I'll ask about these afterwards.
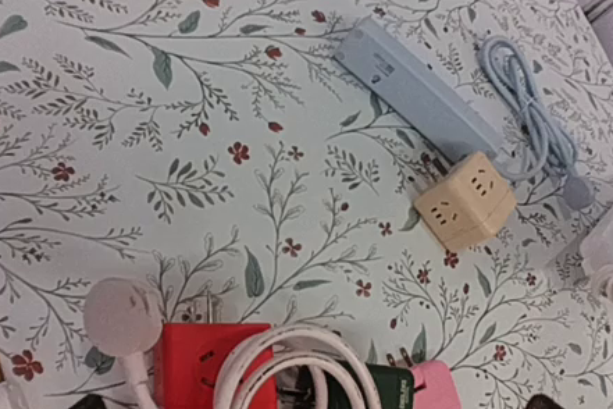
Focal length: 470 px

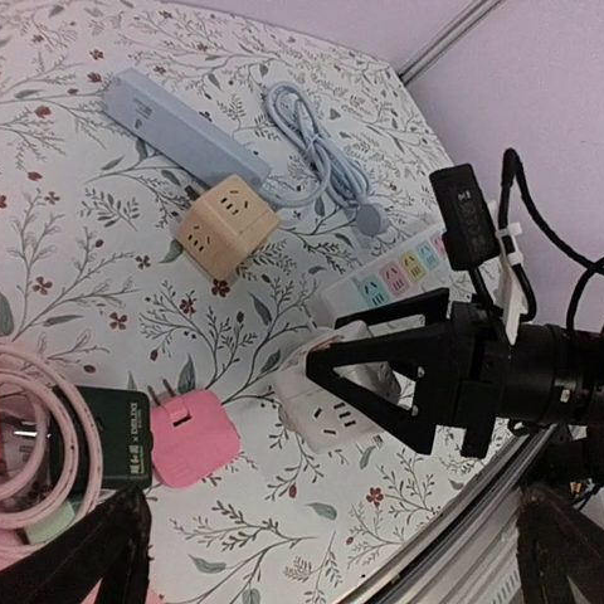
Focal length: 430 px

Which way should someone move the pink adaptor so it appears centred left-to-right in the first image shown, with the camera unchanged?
left
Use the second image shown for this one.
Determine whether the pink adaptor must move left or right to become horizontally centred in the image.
right
